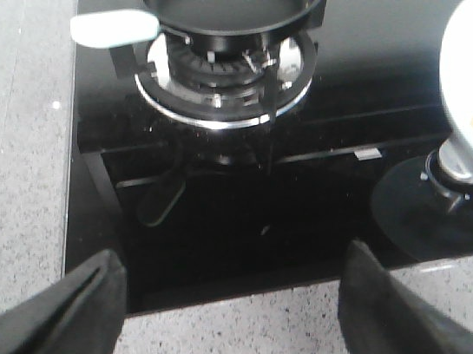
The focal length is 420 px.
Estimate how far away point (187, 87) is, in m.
0.39
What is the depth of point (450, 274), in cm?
30.3
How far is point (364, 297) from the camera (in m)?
0.10
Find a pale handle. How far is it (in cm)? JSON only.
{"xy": [113, 29], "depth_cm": 29.3}
